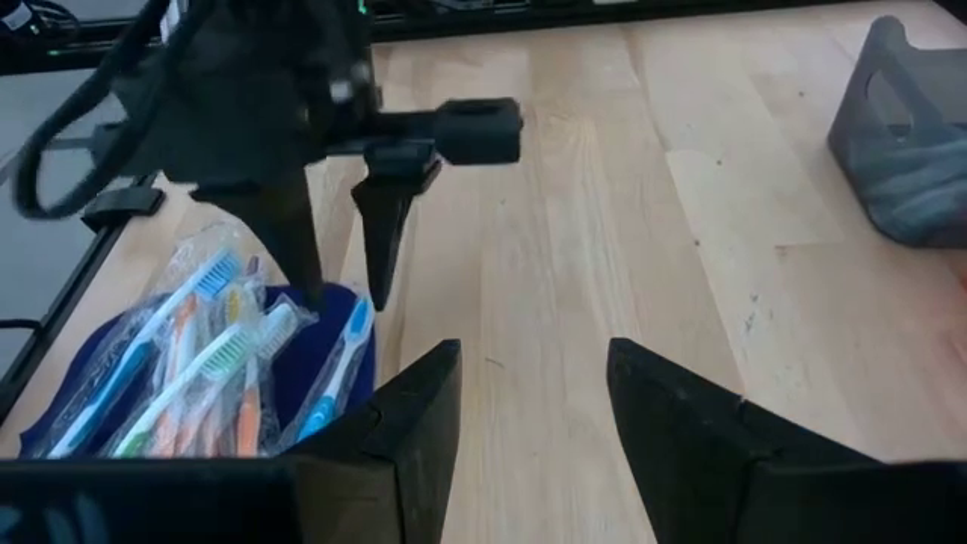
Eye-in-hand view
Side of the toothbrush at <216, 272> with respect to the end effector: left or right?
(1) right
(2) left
2
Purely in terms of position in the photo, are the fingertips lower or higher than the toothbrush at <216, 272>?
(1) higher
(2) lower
2
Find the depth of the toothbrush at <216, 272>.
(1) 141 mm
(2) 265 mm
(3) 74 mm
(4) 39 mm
2
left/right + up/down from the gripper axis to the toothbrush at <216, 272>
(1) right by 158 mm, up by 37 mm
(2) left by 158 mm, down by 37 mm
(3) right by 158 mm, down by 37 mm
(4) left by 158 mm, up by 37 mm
2
